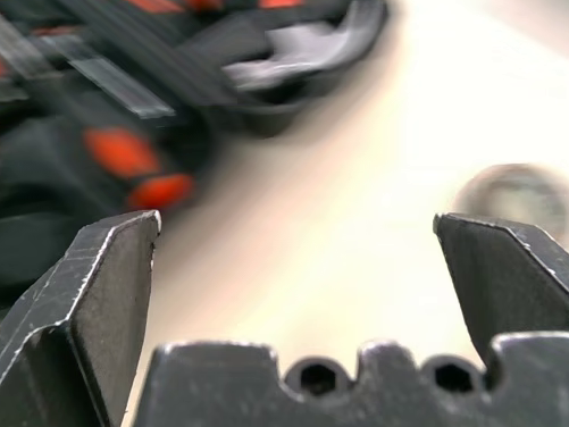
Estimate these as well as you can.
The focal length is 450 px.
- I need to know: is the spot at pixel (x=217, y=53) over 51 cm from the camera? Reply YES or NO.
- NO
- Estimate the real-world distance between the spot at pixel (x=131, y=33) and the spot at pixel (x=110, y=202). Roughly is fine.
- 10 cm
- Let me know the depth of the spot at pixel (x=159, y=122). Roughly is fine.
- 21 cm
- Please report the distance between the lens and the spot at pixel (x=323, y=11). Roughly is fine.
- 27 cm
- the depth at the spot at pixel (x=110, y=202)? Roughly is fine.
- 19 cm
- Tell me the distance between the camera and the spot at pixel (x=131, y=33). Roughly is fine.
- 23 cm
